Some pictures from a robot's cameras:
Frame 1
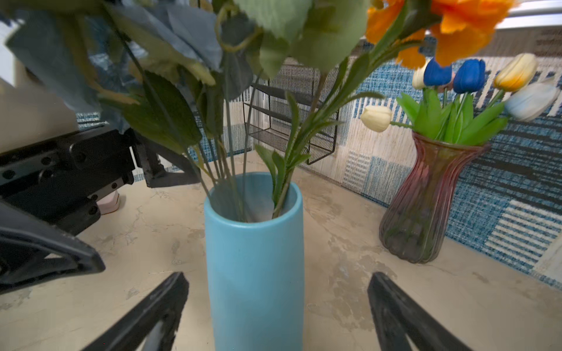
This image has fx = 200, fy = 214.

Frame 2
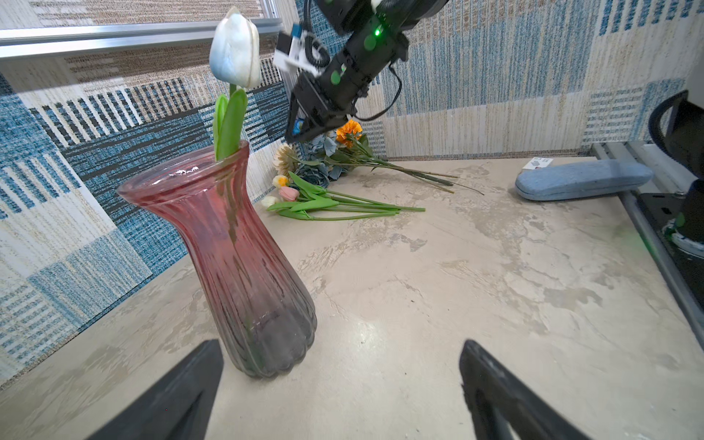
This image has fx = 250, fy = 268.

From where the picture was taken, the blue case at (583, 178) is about 36.3cm away.
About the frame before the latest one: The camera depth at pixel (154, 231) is 41.5cm.
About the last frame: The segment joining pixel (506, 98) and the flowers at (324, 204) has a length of 45.2cm.
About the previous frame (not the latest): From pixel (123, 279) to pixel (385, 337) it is 39.0cm.
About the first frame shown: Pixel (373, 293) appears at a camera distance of 9.2cm.
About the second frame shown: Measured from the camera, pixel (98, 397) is 29.7cm away.
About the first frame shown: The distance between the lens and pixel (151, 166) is 20.2cm.
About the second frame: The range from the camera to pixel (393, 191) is 54.6cm.
